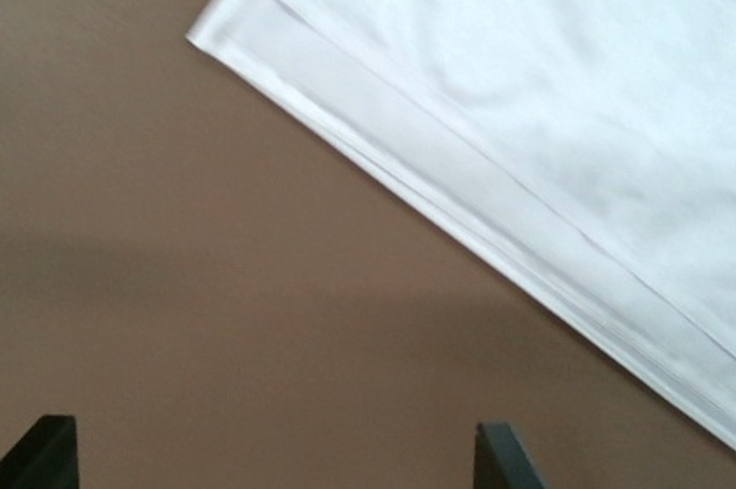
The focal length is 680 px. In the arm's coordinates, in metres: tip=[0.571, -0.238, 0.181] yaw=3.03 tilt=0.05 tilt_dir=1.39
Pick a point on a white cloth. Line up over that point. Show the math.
White cloth: pixel (569, 2)
Spot straight below the gripper: (301, 271)
Offset right in the picture ≈ 0.132 m
Offset up in the picture ≈ 0.131 m
Picture right, in the arm's axes = (cos(yaw), sin(yaw)) = (cos(3.03), sin(3.03)) = (-0.994, 0.111)
Picture up, in the arm's axes = (-sin(yaw), cos(yaw)) = (-0.111, -0.994)
Move = offset right × picture right + offset up × picture up = 0.132 × (-0.994, 0.111) + 0.131 × (-0.111, -0.994) = (-0.146, -0.116) m
New position = tip + move = (0.571, -0.238) + (-0.146, -0.116) = (0.425, -0.354) m
Distance to move = √((-0.146)² + (-0.116)²) = 0.186 m
Lined up before the move (within 0.02 m)? 0.186 ≥ 0.02, so no
